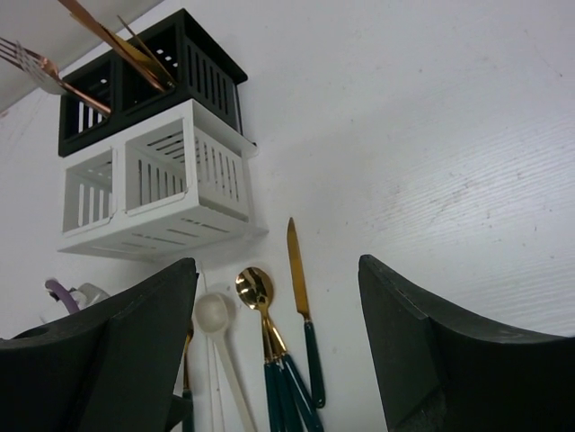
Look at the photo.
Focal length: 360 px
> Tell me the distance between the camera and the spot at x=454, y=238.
332 mm.
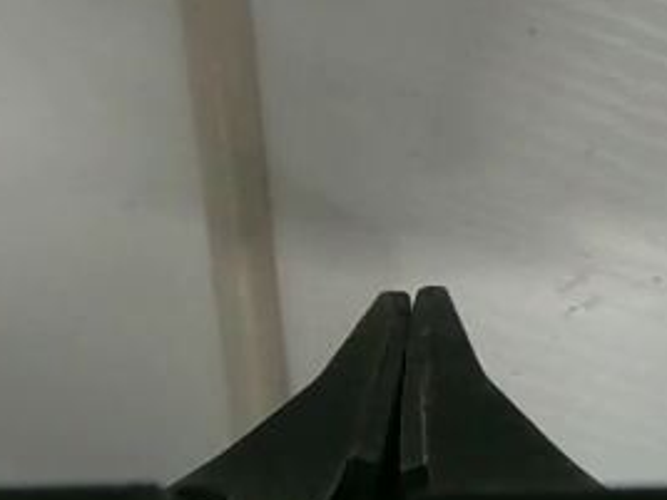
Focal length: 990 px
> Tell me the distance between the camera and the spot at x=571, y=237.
161 mm.
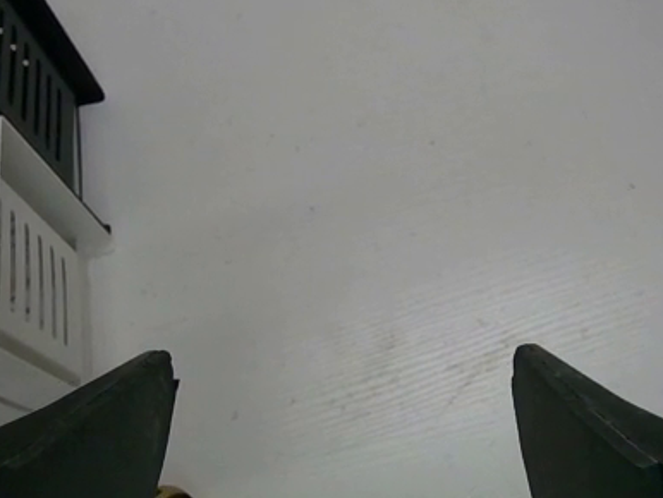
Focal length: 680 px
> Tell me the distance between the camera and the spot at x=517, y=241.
394 mm.
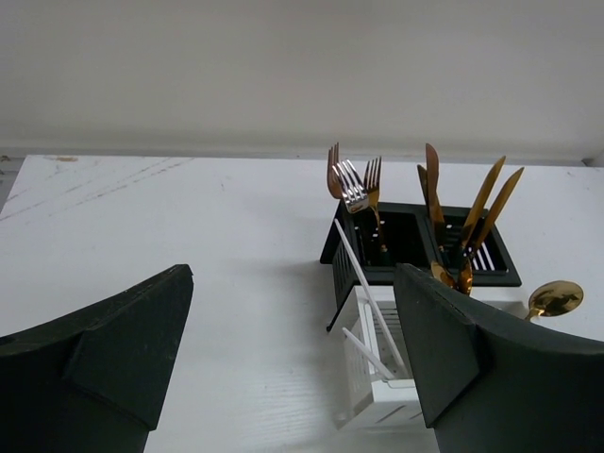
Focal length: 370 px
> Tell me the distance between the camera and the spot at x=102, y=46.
479 mm.
